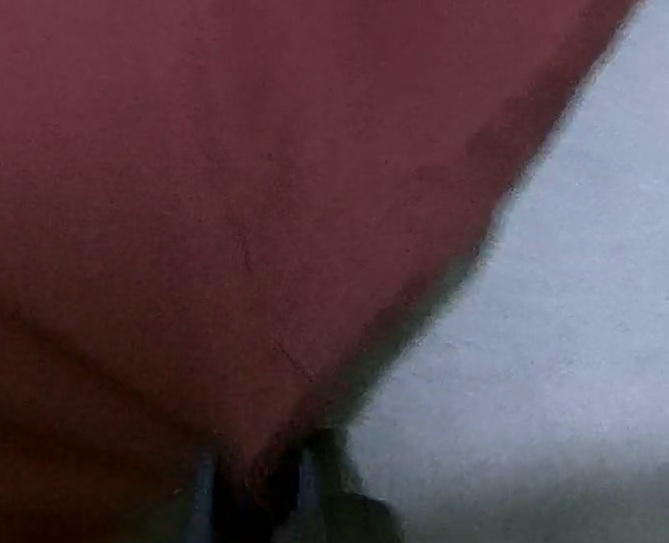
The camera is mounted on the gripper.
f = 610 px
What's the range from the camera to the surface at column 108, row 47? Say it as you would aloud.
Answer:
Fourteen centimetres
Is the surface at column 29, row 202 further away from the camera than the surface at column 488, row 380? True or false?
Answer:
False
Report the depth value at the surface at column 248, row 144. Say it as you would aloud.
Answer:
Fourteen centimetres
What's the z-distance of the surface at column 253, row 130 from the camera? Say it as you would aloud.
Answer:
Fourteen centimetres
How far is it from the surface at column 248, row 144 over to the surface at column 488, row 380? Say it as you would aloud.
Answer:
Nine centimetres
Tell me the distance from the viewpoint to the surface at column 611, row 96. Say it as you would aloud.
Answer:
Nineteen centimetres
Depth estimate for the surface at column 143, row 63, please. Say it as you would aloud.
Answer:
Fourteen centimetres
